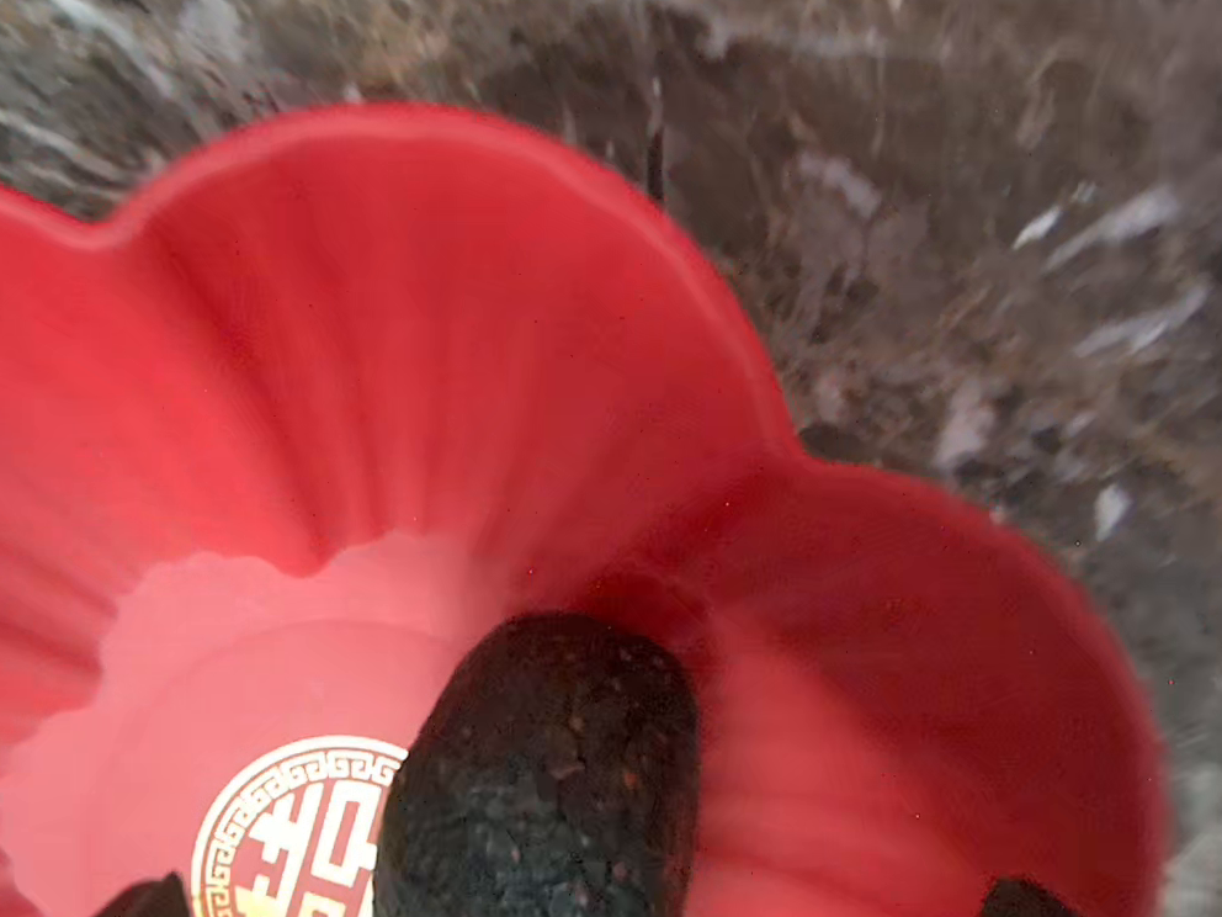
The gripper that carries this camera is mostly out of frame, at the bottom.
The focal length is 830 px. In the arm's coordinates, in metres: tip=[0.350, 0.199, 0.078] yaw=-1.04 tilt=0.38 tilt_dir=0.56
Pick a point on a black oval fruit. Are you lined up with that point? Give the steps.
Black oval fruit: pixel (538, 880)
Going straight down, the gripper lands at: (579, 857)
Gap right in the picture ≈ -0.006 m
Gap up in the picture ≈ -0.002 m
Picture right, in the arm's axes = (cos(yaw), sin(yaw)) = (cos(-1.04), sin(-1.04)) = (0.506, -0.862)
Picture up, in the arm's axes = (-sin(yaw), cos(yaw)) = (0.862, 0.506)
Move = gap right × picture right + gap up × picture up = -0.006 × (0.506, -0.862) + (-0.002) × (0.862, 0.506) = (-0.005, 0.004) m
Target = tip + move = (0.350, 0.199) + (-0.005, 0.004) = (0.345, 0.203) m
Length of the move = √((-0.005)² + 0.004²) = 0.006 m
Lined up (within 0.02 m)? 0.006 < 0.02, so yes
